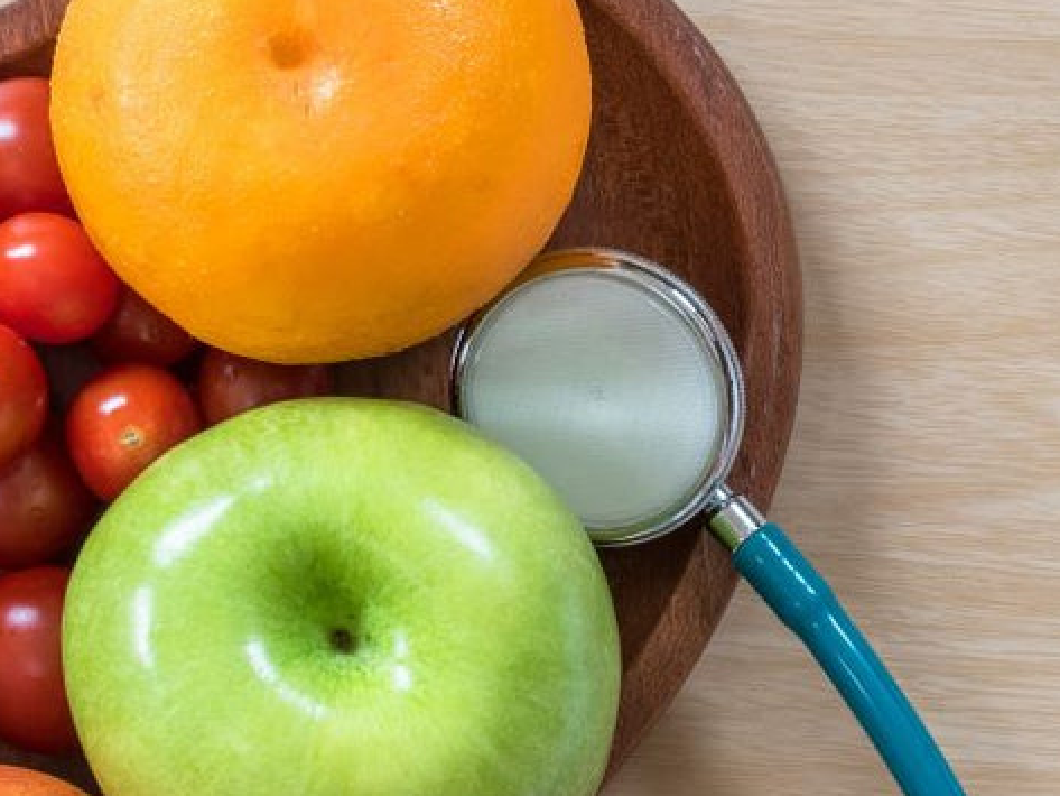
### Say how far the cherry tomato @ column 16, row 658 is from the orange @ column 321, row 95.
Straight line: 0.103 meters.

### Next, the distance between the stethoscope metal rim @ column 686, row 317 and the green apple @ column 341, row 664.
About 0.086 meters, straight-line.

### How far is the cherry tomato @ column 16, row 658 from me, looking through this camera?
Depth: 0.480 meters.

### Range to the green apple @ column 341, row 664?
I'd say 0.445 meters.

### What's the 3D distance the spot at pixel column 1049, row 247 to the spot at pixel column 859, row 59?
Close to 0.043 meters.

